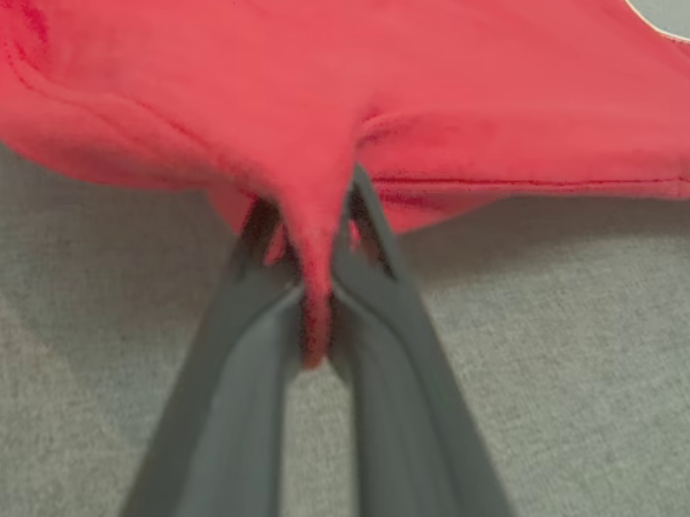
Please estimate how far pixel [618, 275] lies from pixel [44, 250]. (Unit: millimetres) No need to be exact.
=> 199 millimetres
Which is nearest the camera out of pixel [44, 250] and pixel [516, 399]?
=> Pixel [44, 250]
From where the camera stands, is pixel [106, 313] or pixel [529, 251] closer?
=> Pixel [106, 313]
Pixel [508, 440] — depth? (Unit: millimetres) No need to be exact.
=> 195 millimetres
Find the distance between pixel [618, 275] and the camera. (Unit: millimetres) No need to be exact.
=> 257 millimetres
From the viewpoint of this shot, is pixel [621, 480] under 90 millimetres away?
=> No
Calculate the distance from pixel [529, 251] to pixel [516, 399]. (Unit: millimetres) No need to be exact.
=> 56 millimetres
